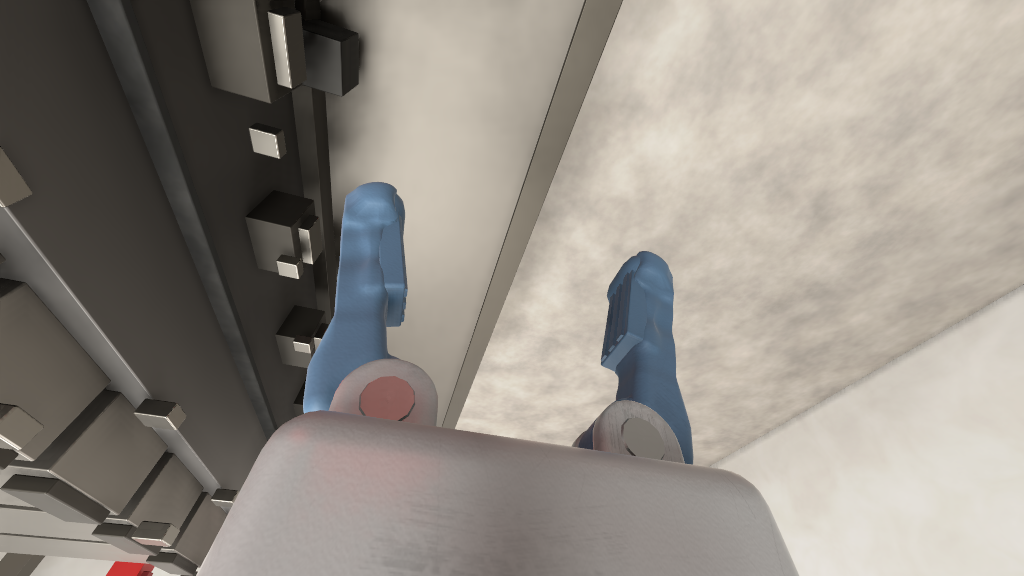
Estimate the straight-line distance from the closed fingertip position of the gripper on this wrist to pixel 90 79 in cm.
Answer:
41.2

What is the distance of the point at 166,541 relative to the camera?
0.481 metres

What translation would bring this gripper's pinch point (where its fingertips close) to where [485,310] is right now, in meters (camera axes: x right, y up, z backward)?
(-0.069, -0.073, -0.802)

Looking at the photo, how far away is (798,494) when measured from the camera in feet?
8.837

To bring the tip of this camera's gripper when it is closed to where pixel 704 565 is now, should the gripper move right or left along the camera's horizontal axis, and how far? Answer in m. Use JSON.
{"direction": "right", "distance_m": 0.023}

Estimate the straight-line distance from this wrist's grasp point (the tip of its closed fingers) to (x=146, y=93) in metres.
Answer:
0.414

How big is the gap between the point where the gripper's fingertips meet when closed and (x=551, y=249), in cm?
169.0

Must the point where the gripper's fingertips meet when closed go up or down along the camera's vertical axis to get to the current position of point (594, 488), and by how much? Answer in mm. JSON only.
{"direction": "down", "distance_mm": 41}

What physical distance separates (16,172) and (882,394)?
138.99 inches

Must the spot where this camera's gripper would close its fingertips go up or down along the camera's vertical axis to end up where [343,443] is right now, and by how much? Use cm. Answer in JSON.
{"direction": "down", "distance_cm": 3.3}

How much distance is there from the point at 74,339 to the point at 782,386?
3.298m

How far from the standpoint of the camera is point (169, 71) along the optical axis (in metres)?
0.337

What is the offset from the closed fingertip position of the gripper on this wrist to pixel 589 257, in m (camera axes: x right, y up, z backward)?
(0.391, 0.140, -1.697)

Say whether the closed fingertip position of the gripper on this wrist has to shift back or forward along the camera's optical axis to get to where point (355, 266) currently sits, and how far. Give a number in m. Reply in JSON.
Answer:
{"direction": "back", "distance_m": 0.036}

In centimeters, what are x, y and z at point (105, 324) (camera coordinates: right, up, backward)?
(-39.9, -3.6, -35.3)

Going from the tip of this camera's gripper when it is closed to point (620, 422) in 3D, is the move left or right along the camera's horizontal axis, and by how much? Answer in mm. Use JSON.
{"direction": "right", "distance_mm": 21}

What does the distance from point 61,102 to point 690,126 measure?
1581mm

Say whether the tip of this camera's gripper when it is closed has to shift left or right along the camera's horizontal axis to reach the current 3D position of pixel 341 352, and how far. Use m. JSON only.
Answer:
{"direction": "left", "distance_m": 0.034}

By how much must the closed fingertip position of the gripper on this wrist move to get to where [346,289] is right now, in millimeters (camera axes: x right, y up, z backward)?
(-38, -15, 42)

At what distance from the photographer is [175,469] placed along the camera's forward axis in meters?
0.560
